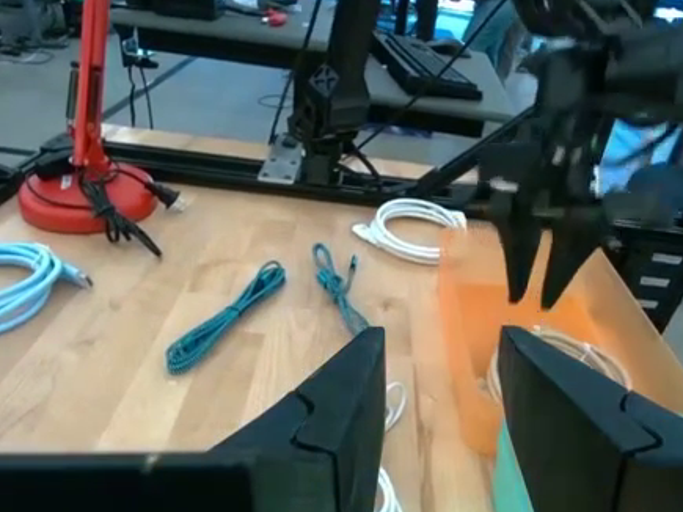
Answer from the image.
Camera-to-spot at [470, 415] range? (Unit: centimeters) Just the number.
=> 39.6
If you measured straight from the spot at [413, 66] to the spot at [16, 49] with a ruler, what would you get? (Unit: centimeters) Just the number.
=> 447.3
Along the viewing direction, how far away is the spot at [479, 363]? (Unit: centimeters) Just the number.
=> 48.7
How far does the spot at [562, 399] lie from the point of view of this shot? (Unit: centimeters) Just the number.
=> 7.1
